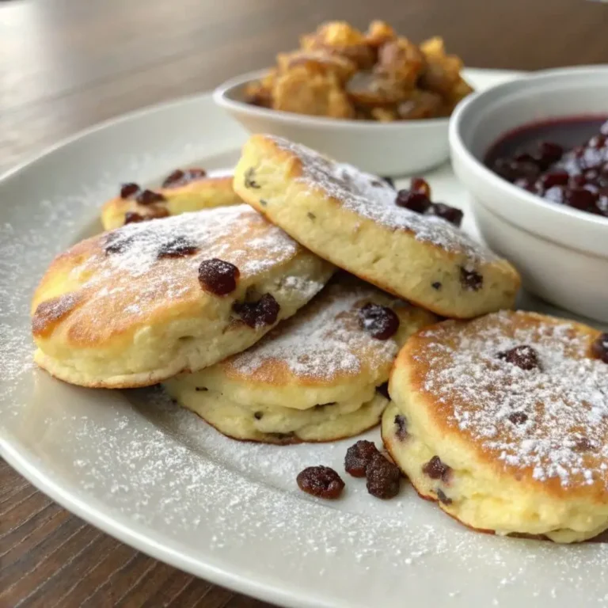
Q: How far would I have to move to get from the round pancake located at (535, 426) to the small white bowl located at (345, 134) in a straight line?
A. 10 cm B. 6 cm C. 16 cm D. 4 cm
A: C.
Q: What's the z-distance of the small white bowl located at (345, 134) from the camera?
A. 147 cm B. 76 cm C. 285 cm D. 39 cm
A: D.
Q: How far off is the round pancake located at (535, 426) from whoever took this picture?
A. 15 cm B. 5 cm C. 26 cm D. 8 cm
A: C.
